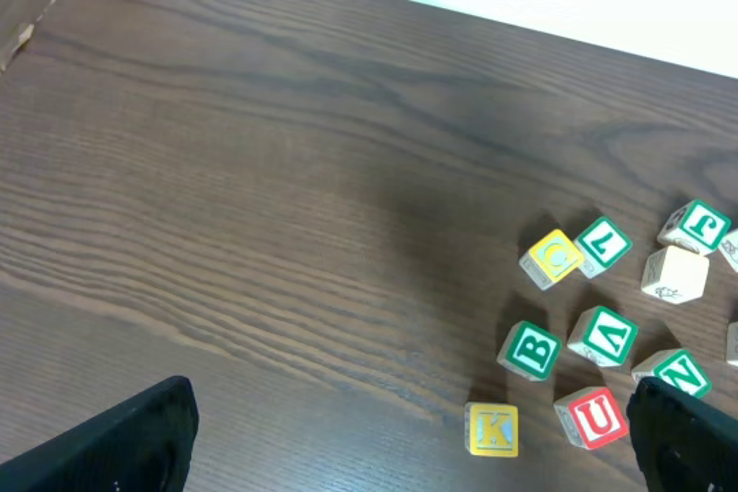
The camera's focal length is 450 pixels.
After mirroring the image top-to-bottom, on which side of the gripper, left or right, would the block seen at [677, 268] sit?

Right.

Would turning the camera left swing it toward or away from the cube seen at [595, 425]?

Away from.

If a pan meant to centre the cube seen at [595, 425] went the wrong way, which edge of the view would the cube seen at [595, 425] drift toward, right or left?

Right.

